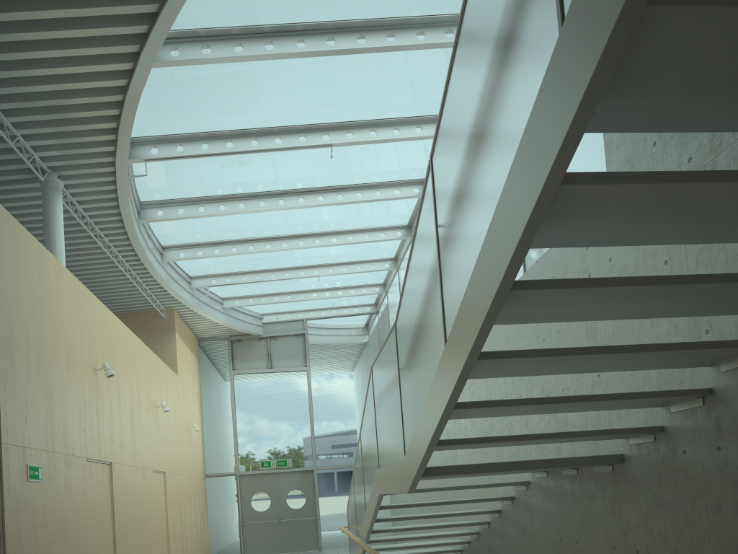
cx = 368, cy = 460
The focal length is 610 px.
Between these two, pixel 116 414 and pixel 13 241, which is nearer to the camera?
pixel 13 241

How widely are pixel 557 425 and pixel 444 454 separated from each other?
436cm

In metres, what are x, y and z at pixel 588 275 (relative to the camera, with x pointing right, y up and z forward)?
(1.69, 1.43, 4.73)

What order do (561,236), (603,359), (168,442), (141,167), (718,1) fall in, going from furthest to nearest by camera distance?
(168,442), (141,167), (603,359), (561,236), (718,1)

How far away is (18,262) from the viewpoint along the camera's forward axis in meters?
5.51

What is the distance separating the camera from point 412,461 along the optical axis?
405 centimetres

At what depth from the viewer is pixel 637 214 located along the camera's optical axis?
6.82ft

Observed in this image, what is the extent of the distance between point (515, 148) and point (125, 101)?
17.4 ft

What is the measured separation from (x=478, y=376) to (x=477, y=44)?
4.78 ft

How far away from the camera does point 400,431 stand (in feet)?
15.0

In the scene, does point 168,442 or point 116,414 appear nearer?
point 116,414

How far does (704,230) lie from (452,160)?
3.60 ft

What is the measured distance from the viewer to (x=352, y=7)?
5.74m

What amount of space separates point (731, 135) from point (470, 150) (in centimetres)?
166

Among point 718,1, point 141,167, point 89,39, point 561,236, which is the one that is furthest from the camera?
point 141,167

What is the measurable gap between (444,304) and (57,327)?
4918 mm

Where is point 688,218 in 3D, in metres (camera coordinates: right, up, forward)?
(1.12, 0.84, 2.14)

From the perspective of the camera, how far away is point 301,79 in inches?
263

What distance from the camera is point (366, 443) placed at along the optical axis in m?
6.90

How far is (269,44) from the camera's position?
6051 millimetres

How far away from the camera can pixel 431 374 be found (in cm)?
342

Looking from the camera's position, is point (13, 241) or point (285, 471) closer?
point (13, 241)

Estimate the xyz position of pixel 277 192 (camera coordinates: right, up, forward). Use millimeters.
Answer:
(-1387, 4034, 9243)
